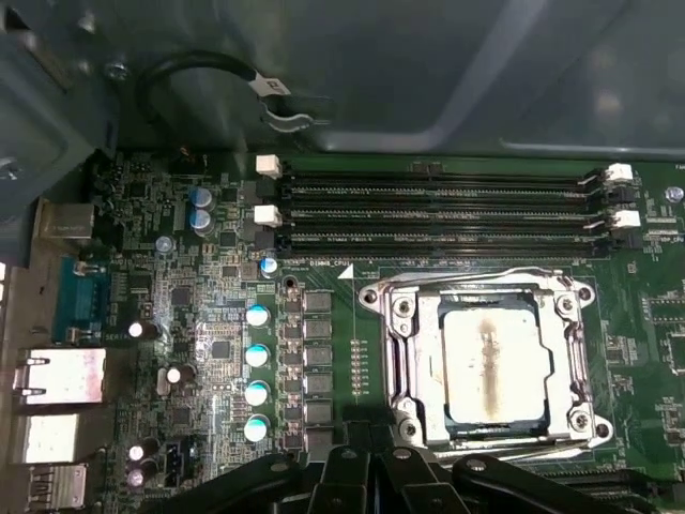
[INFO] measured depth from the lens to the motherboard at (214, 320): 167 mm.
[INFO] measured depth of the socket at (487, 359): 167 mm.
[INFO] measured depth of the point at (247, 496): 94 mm.
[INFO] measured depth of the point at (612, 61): 131 mm.
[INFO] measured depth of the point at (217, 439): 159 mm.
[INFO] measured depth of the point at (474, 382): 165 mm.
